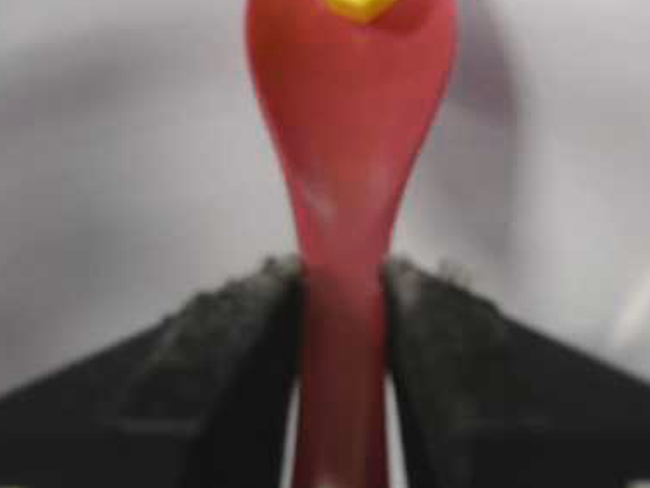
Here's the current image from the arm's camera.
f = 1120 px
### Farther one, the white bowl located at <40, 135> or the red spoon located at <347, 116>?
the white bowl

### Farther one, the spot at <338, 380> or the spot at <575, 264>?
the spot at <575, 264>

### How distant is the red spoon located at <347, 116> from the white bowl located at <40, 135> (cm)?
6.7cm

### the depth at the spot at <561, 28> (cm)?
20.7cm

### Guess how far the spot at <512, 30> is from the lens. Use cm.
21.5cm

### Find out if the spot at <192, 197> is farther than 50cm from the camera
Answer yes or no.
no

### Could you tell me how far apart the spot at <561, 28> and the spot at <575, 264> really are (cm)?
4.4cm

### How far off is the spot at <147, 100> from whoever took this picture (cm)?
22.9cm

